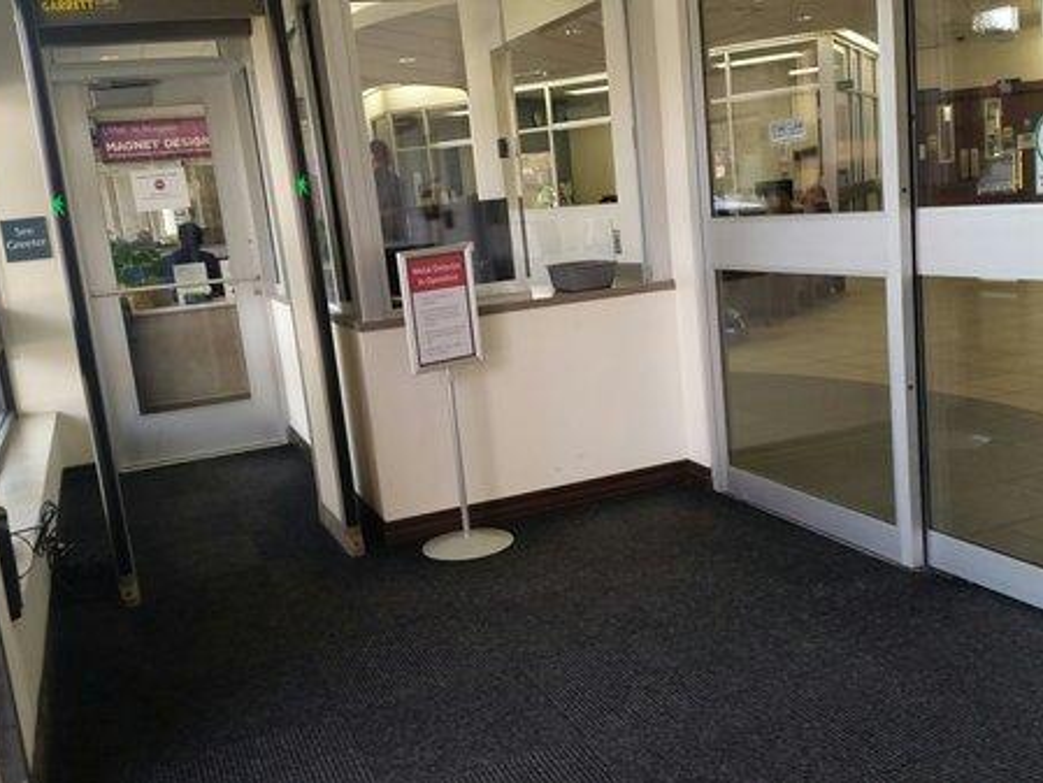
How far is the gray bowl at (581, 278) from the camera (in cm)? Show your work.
Opposite edges: (549, 279), (616, 273)
Actual size: about 30.2 cm
Size in pixels = sqrt((616 - 549)^2 + (279 - 273)^2) = 67 px
Focal length: about 1070 px
Depth = focal length * actual size / size in pixels = 1070 * 30.2 / 67 = 482.3 cm
